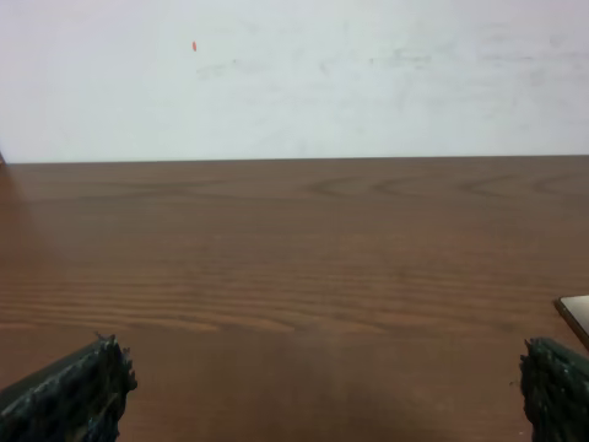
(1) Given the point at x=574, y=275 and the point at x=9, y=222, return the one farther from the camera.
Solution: The point at x=9, y=222.
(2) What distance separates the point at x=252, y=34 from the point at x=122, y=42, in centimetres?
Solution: 18.1 centimeters.
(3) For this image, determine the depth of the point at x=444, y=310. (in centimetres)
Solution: 32.4 centimeters.
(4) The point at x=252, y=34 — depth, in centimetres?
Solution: 53.5 centimeters.
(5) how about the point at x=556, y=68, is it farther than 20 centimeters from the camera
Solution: Yes.
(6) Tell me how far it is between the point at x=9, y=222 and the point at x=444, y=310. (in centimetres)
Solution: 51.0 centimeters.
